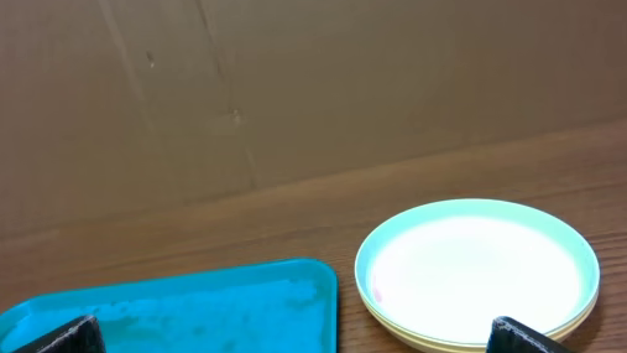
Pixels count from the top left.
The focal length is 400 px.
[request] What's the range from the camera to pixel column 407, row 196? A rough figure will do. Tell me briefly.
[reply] The depth of pixel column 407, row 196 is 20 inches.
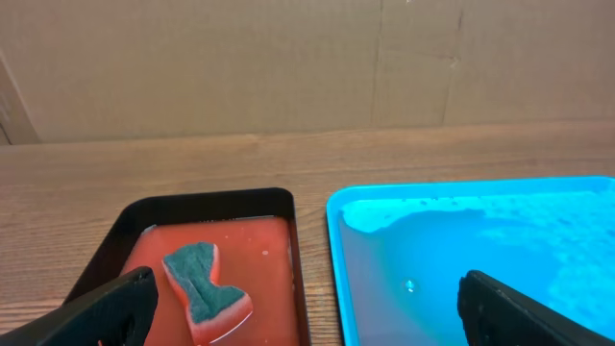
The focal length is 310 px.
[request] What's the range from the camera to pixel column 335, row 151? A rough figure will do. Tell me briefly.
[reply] The depth of pixel column 335, row 151 is 21 inches.
